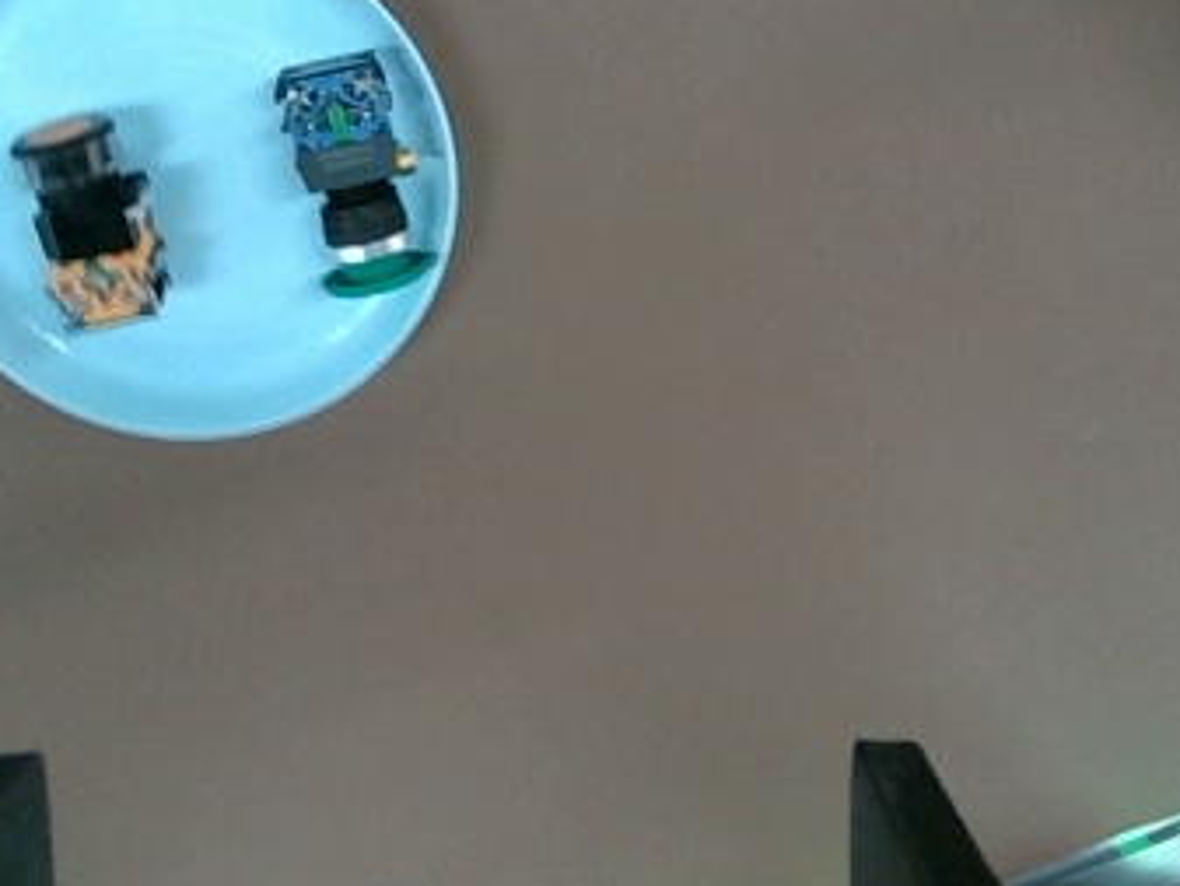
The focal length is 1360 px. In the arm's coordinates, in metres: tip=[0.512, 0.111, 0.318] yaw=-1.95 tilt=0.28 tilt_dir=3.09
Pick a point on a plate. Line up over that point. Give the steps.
Plate: at (155, 19)
Spot straight below the gripper: (423, 119)
Offset right in the image ≈ -0.087 m
Offset up in the image ≈ 0.037 m
Image right, in the arm's axes = (cos(yaw), sin(yaw)) = (cos(-1.95), sin(-1.95)) = (-0.370, -0.929)
Image up, in the arm's axes = (-sin(yaw), cos(yaw)) = (0.929, -0.370)
Move = offset right × image right + offset up × image up = -0.087 × (-0.370, -0.929) + 0.037 × (0.929, -0.370) = (0.067, 0.067) m
Target = tip + move = (0.512, 0.111) + (0.067, 0.067) = (0.579, 0.178) m
Length of the move = √(0.067² + 0.067²) = 0.095 m
Already lined up (within 0.02 m)? 0.095 ≥ 0.02, so no
